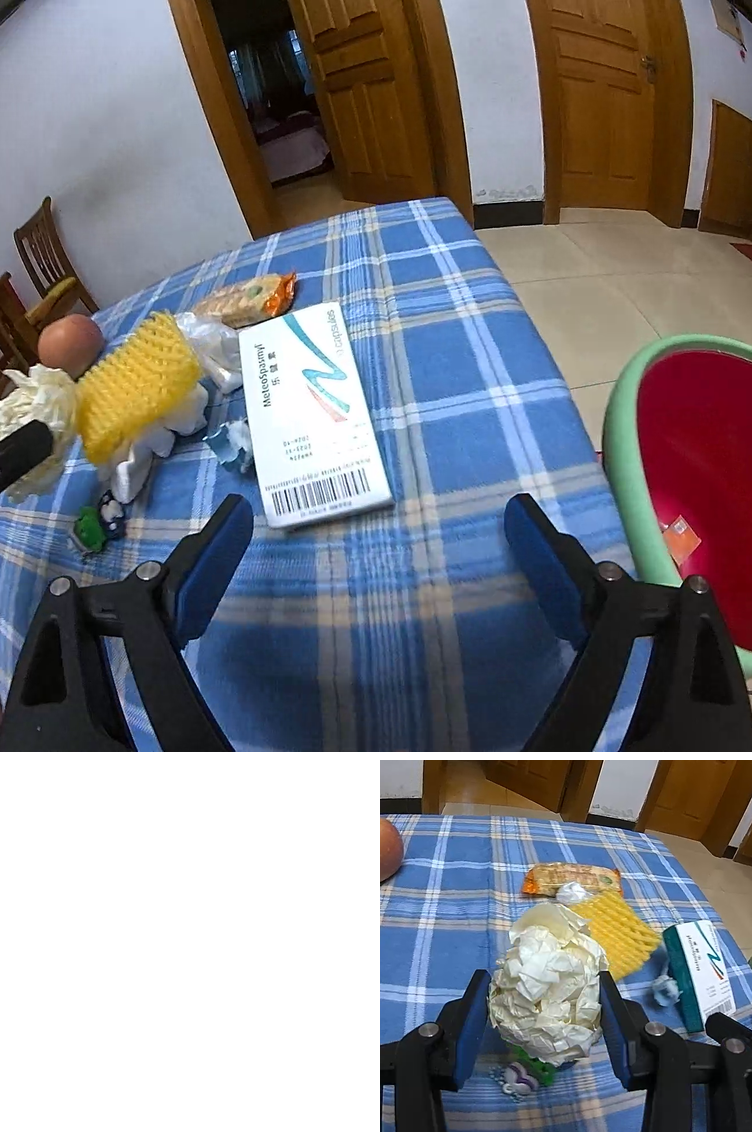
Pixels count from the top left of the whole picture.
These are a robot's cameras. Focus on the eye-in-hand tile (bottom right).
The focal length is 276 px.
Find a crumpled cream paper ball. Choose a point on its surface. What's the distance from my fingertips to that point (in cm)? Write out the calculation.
Where the fingertips would meet: pixel (545, 978), depth ≈ 13.1 cm
Crumpled cream paper ball: pixel (549, 991), depth ≈ 9.5 cm
Ahead = object depth - fingertip depth = 9.5 - 13.1 = -3.6 cm
Right of the fingertips ≈ 0.2 cm
Down from the fingertips ≈ -0.4 cm
Distance = √(ahead² + right² + down²) = √((-3.6)² + 0.2² + (-0.4)²) = 3.6 cm
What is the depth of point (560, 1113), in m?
0.13
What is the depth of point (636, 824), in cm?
170.6
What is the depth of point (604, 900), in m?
0.20
